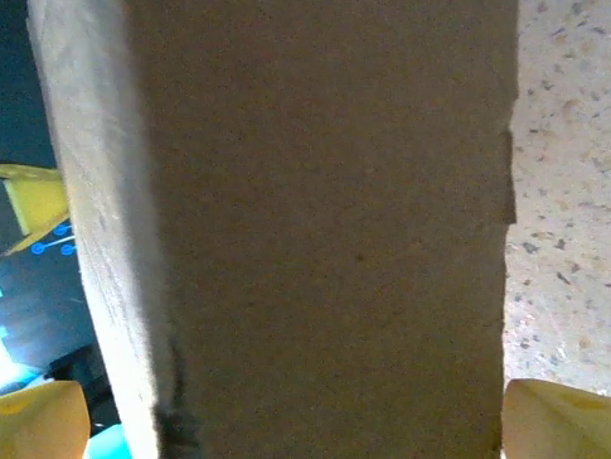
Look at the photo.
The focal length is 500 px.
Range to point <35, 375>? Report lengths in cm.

81.5cm

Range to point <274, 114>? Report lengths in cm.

6.2cm

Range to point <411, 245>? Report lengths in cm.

7.5cm

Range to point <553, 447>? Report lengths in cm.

7.8cm

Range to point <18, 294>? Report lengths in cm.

74.8cm

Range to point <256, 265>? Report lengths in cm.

6.6cm

